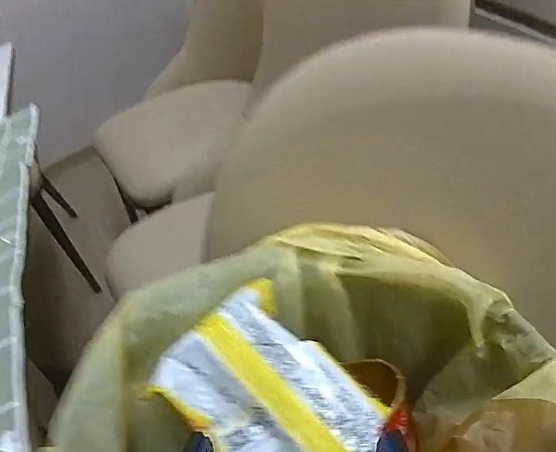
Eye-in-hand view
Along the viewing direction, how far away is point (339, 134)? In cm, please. 24.0 cm.
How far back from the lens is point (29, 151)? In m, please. 0.455 m.
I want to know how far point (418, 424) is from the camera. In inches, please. 8.7 in.
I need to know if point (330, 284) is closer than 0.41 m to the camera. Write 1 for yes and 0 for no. 1
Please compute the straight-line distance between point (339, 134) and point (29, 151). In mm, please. 354 mm.
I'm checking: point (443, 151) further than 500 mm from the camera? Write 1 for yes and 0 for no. 0
